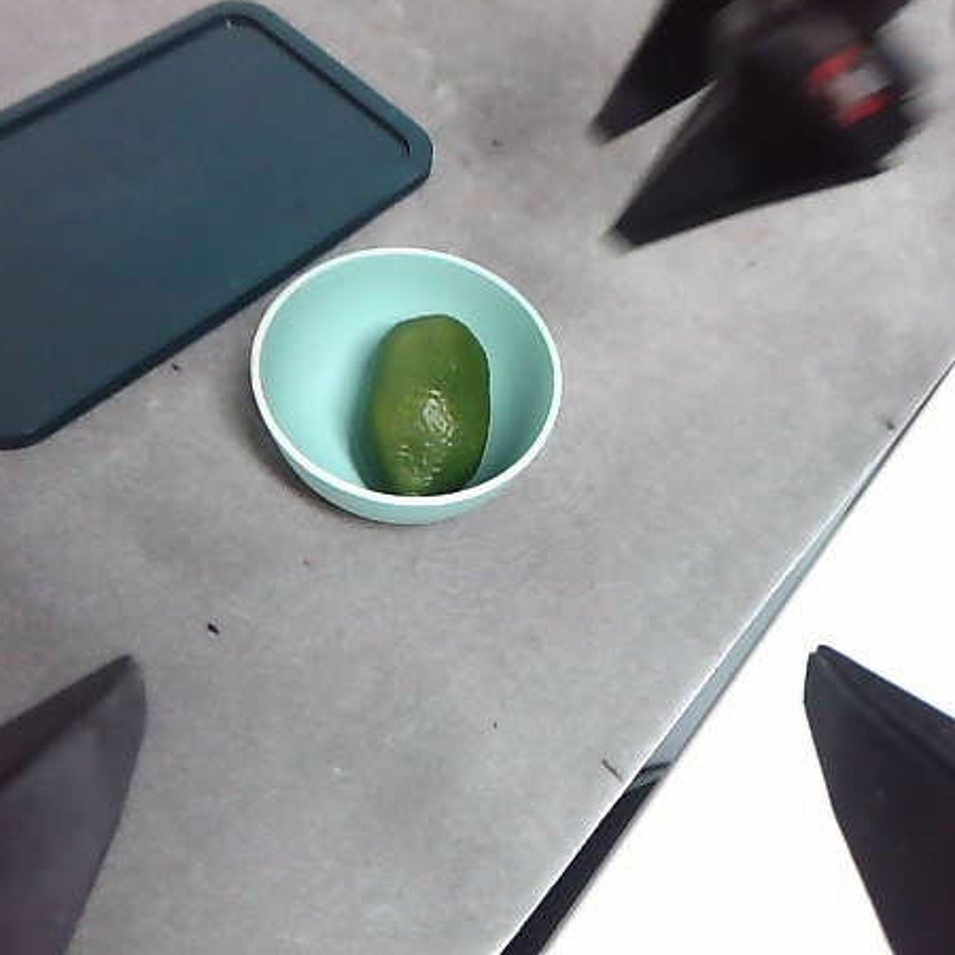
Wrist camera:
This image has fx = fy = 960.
### For the hand to aim right at the dark tray @ x=105, y=215, up or down according to its camera?
up

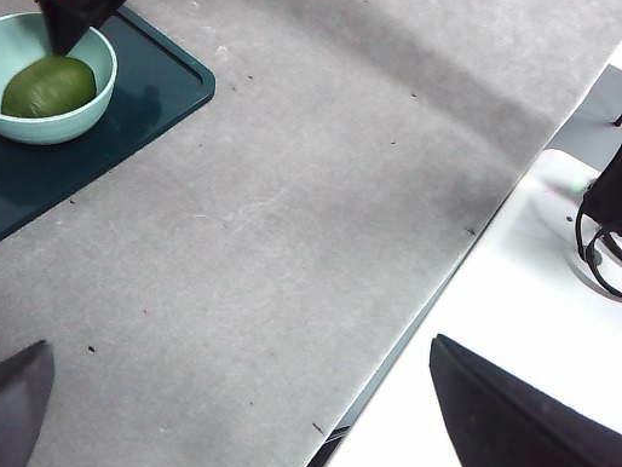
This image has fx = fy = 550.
### For the hand to aim right at the avocado @ x=50, y=85, up or down according to its camera?
up

